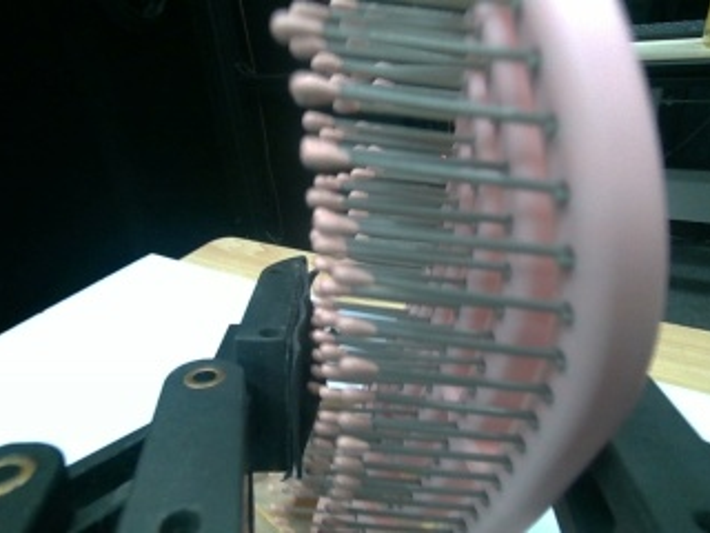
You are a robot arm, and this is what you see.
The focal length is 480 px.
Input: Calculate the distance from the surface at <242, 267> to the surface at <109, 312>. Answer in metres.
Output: 0.140
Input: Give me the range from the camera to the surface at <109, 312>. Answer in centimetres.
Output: 41.9
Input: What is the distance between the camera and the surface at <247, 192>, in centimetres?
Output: 136.0
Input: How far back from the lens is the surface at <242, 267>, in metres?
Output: 0.511
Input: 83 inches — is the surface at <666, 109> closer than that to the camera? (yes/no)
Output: yes
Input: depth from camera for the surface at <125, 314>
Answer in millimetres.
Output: 413
